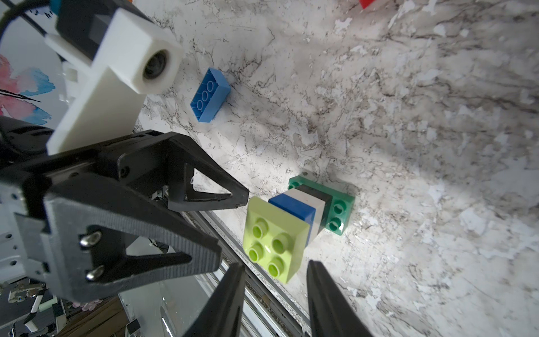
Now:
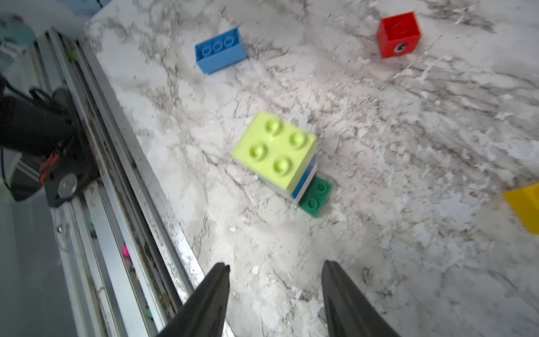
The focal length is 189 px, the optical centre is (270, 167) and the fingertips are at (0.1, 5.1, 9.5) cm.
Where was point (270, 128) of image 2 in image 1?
[259, 231]
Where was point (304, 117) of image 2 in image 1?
[303, 128]
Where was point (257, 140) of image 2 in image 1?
[254, 240]
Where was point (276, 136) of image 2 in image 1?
[264, 237]
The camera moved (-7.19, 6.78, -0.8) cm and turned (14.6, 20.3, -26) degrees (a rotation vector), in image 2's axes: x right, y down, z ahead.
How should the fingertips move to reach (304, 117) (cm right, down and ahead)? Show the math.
Same point in image 1: (303, 128)
Lens distortion: small
With the camera's turn undone = (303, 128) rotated by (-14.6, -20.3, 26) degrees = (240, 179)
Disparity in x = 240 - 304 = -64 px
Pixels from centre = 240 - 270 = -30 px
Depth = (focal length * move right - pixels from centre * move ahead) / disparity = (189 * (-7.19) - (-30) * (-0.8)) / (-64) = (-1358.91 - 24) / (-64) = -1382.91 / (-64) = 21.6 cm
Right of the camera ~ 3.8 cm
Down from the camera ~ -5.3 cm
Offset = (right, down, depth) - fingertips = (3.8, -5.3, 21.6) - (0.1, 5.1, 9.5) = (3.7, -10.4, 12.1) cm
Is that point where the fingertips would close? no
